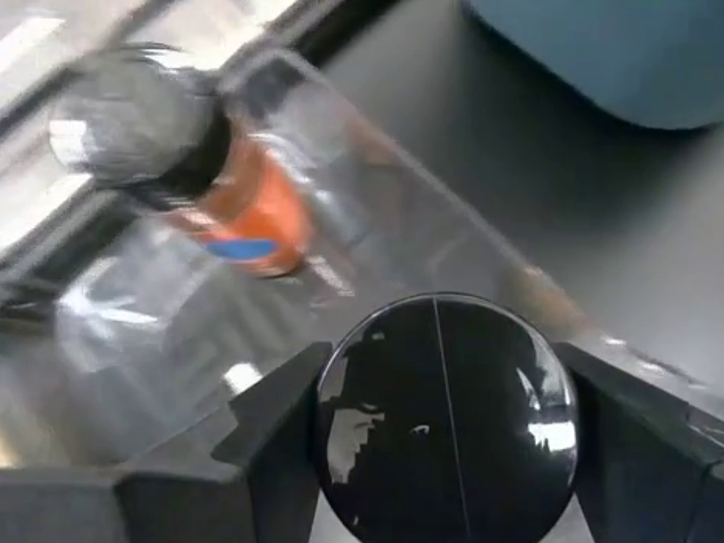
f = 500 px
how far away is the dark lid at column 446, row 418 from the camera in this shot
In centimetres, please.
around 8.4 centimetres

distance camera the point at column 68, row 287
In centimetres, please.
around 25.5 centimetres

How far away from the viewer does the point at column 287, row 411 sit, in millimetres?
around 74 millimetres

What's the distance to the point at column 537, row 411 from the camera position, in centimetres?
around 8.2 centimetres

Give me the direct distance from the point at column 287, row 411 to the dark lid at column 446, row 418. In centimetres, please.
around 2.8 centimetres

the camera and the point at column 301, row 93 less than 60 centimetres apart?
yes

